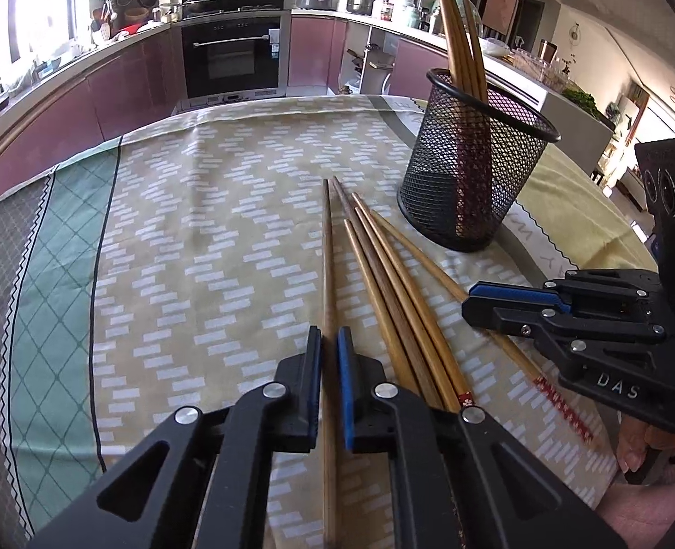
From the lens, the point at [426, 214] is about 17.4 cm away.
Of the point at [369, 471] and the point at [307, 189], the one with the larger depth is the point at [307, 189].
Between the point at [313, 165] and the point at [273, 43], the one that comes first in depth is the point at [313, 165].
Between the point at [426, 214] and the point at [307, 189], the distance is 8.3 cm.
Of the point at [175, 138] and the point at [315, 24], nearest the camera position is the point at [175, 138].
